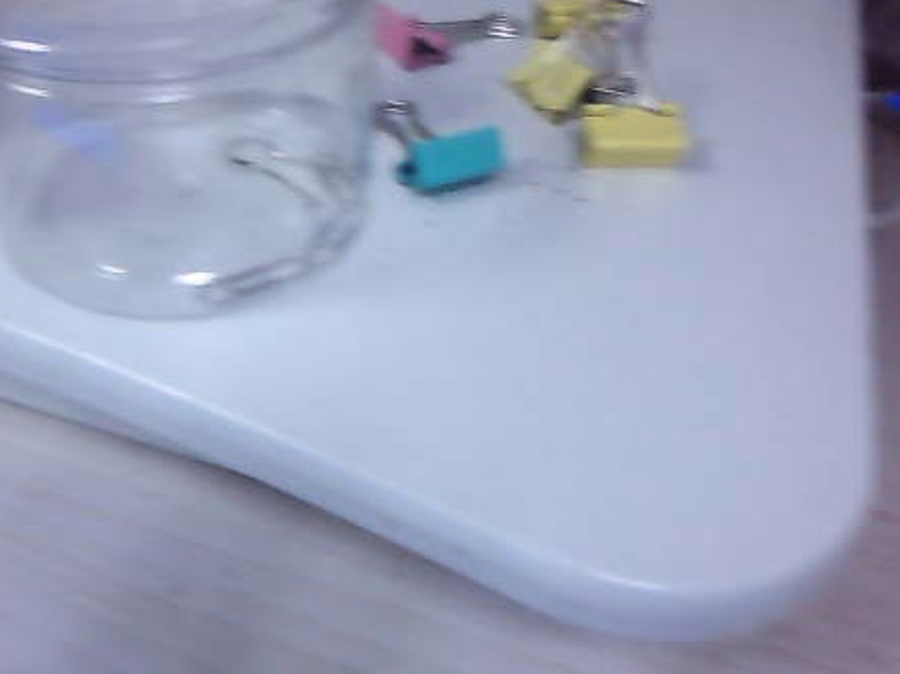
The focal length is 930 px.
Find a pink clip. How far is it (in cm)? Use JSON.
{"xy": [417, 46], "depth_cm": 30.0}
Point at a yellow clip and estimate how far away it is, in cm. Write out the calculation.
Pixel: (622, 134)
Edges: (582, 137), (687, 134)
Size in pixels = √((687 − 582)² + (137 − 134)²) = 105 px
Physical size ≈ 2.8 cm
Distance = focal length × physical size / size in pixels = 930 × 2.8 / 105 = 24.8 cm
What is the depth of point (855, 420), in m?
0.193
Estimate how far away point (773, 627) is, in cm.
22.6
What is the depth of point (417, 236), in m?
0.235
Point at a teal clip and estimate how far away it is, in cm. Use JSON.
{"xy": [454, 160], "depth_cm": 24.2}
